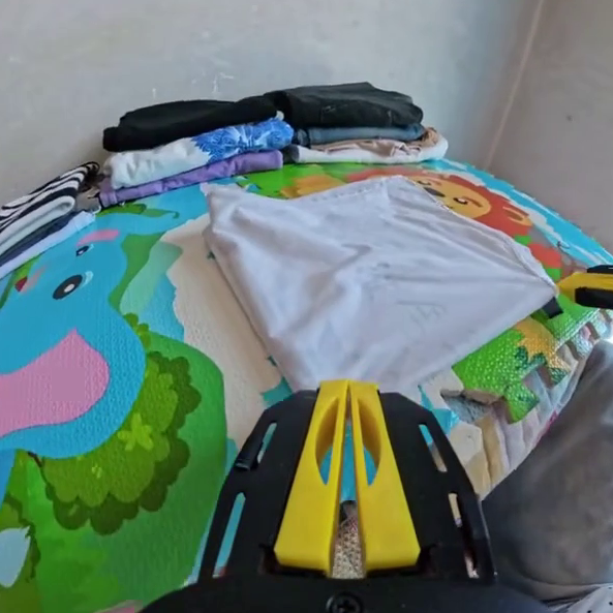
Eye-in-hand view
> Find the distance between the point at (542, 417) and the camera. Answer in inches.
8.6 inches.
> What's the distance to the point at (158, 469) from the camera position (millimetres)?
161 millimetres.
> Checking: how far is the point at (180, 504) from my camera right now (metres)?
0.145 metres.
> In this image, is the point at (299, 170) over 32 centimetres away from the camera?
Yes.
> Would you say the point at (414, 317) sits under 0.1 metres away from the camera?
No.
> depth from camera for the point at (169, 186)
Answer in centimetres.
54.4 centimetres.
